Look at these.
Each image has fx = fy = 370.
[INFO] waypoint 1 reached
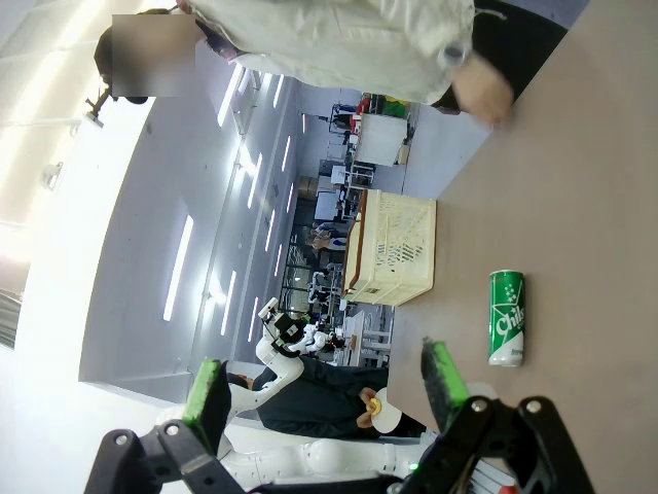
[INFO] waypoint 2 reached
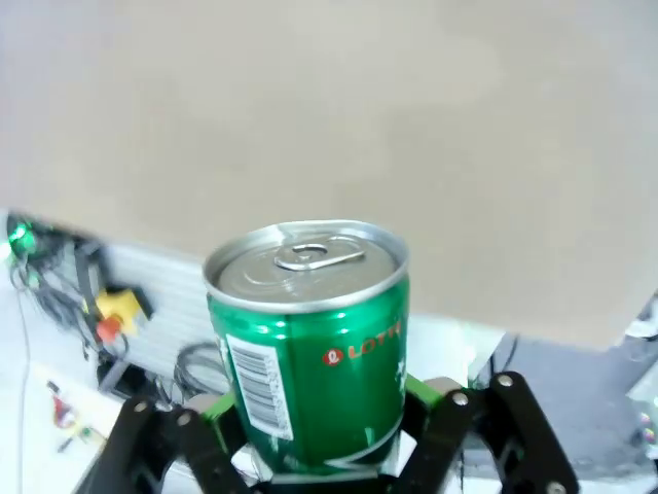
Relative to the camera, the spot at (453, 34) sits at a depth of 189 mm.
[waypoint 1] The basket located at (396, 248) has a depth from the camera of 931 mm.
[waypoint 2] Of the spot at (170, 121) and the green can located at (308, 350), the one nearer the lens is the green can located at (308, 350).
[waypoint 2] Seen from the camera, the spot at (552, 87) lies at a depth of 192 mm.
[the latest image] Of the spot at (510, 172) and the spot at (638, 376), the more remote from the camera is the spot at (638, 376).
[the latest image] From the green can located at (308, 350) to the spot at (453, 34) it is 205 mm.
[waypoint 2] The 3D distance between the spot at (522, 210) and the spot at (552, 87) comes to 93 mm.
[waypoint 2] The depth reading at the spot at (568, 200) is 233 mm.
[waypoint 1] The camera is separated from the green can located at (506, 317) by 470 mm.
